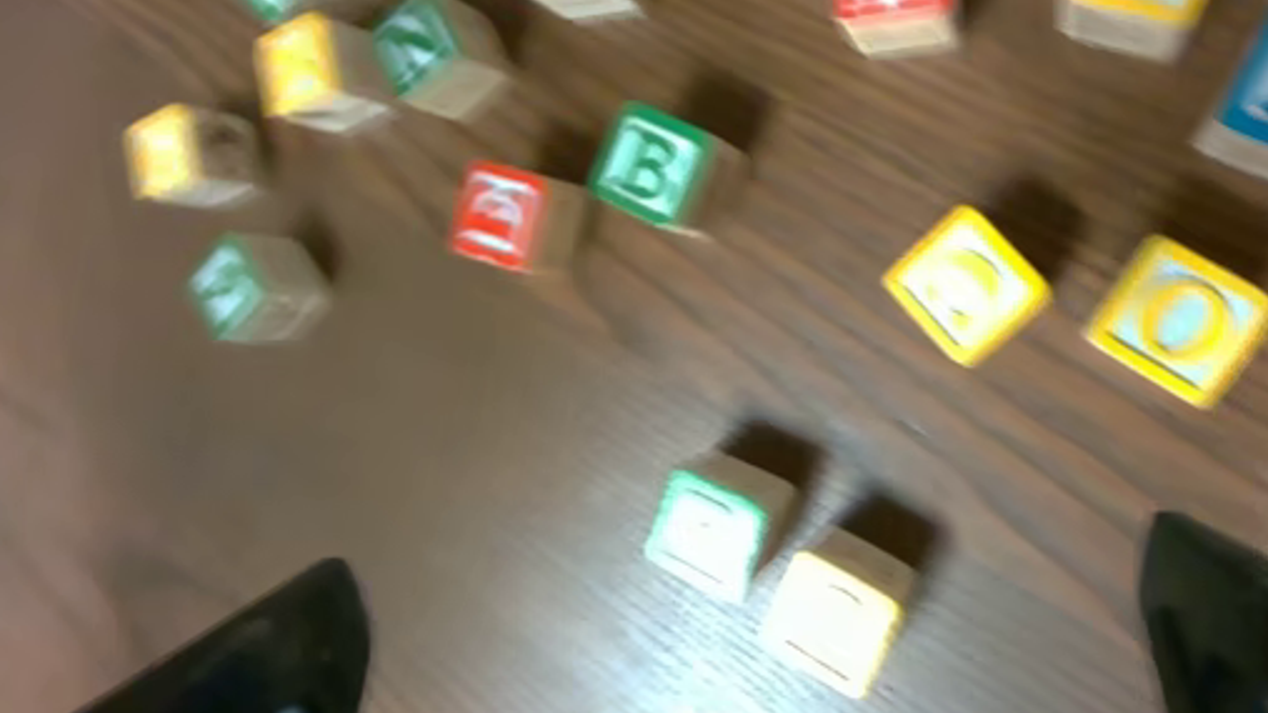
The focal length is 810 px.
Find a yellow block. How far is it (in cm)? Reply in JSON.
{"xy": [296, 51], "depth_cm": 28.6}
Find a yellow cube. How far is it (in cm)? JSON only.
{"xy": [1186, 321], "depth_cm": 18.6}
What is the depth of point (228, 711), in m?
0.071
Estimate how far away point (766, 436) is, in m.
0.254
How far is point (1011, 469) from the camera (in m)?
0.228
